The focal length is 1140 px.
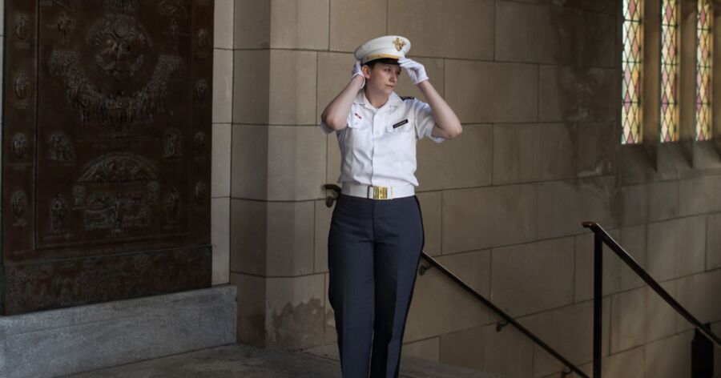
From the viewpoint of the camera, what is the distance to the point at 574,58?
987 centimetres

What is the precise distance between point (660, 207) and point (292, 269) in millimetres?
5456

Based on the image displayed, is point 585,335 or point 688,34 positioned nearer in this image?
point 585,335

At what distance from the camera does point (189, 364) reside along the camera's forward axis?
21.8 feet

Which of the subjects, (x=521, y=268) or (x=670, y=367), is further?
(x=670, y=367)

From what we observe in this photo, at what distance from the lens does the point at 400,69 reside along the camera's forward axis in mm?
5277

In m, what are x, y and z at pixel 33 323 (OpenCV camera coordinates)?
(-1.76, 0.73, 6.14)

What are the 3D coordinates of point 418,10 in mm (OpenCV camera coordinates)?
(406, -1253, 7988)

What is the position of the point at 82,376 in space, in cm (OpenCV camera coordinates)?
(-153, 104, 630)

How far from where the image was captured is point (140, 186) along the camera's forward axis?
22.3 feet

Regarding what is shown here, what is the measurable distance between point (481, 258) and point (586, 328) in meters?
2.04

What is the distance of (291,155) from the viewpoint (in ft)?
23.3

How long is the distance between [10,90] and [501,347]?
185 inches

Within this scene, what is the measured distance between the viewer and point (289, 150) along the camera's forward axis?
712 cm

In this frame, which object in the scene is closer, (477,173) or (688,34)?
(477,173)

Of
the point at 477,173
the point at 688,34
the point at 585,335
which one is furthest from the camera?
the point at 688,34

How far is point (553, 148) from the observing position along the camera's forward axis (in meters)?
9.57

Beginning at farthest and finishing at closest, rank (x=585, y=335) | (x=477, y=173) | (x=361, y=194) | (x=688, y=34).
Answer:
(x=688, y=34) > (x=585, y=335) > (x=477, y=173) > (x=361, y=194)

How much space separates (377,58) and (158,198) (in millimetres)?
2279

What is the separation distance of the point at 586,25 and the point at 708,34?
345 cm

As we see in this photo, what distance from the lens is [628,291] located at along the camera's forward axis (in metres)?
11.0

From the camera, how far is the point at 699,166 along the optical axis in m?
12.3

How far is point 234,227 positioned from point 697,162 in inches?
261
